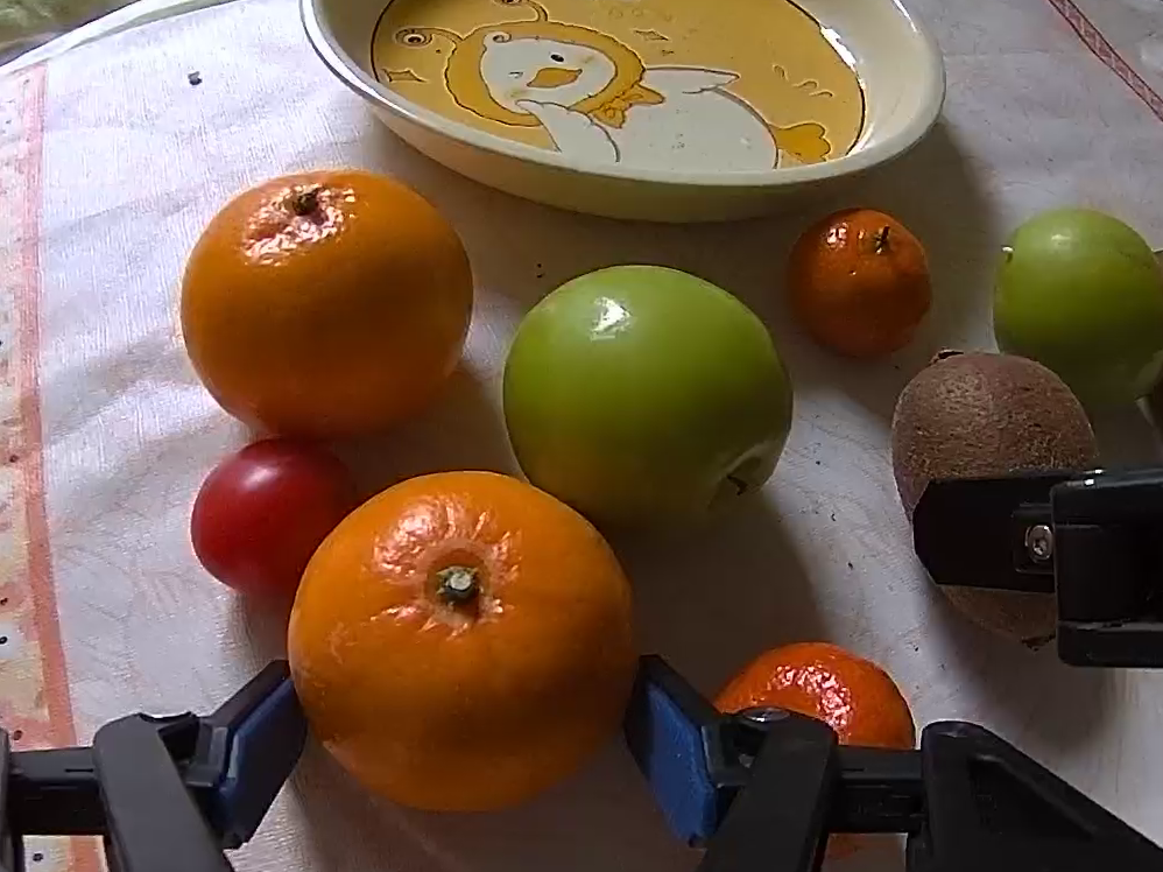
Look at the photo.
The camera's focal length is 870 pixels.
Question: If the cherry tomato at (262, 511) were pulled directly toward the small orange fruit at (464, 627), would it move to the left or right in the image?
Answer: Right

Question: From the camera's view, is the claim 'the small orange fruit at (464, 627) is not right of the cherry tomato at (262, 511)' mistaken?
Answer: Yes

